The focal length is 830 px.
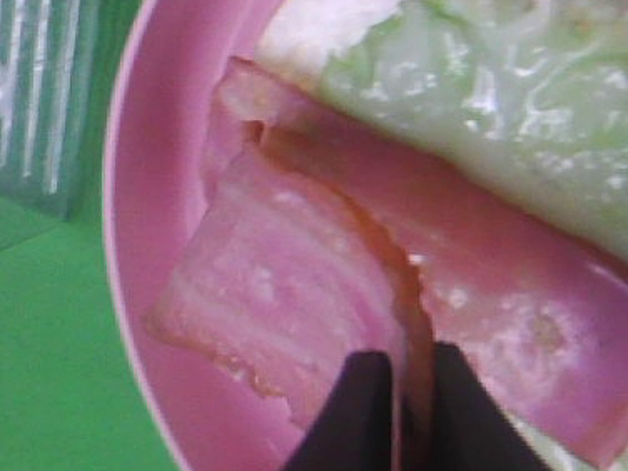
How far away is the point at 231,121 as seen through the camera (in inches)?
8.13

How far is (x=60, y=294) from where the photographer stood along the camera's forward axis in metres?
0.293

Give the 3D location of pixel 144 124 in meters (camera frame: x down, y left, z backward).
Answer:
(-0.029, 0.044, -0.223)

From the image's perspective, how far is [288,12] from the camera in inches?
7.80

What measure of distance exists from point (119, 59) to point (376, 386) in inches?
7.20

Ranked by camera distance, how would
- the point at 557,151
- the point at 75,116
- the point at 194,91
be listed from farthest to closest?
the point at 75,116, the point at 194,91, the point at 557,151

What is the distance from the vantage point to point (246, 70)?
0.201 meters

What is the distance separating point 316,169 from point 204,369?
78 millimetres

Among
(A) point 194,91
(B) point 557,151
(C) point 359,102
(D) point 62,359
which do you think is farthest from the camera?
(D) point 62,359

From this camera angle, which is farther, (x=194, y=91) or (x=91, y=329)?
(x=91, y=329)

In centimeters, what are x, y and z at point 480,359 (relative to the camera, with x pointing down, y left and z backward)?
(2.7, -3.6, -18.0)

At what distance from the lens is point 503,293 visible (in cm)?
17.2

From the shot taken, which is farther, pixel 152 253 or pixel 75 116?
pixel 75 116

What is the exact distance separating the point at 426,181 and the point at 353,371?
0.078 meters

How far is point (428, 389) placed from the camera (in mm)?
103

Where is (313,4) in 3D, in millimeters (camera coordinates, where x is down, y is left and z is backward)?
(-54, 0, -194)

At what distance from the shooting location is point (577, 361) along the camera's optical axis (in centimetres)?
16.8

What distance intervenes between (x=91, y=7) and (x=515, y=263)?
0.159 m

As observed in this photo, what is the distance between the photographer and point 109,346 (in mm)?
287

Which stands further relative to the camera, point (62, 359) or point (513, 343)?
point (62, 359)

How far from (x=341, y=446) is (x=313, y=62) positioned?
12.2 cm

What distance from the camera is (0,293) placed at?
0.310 meters

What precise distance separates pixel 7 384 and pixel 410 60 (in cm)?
21.1
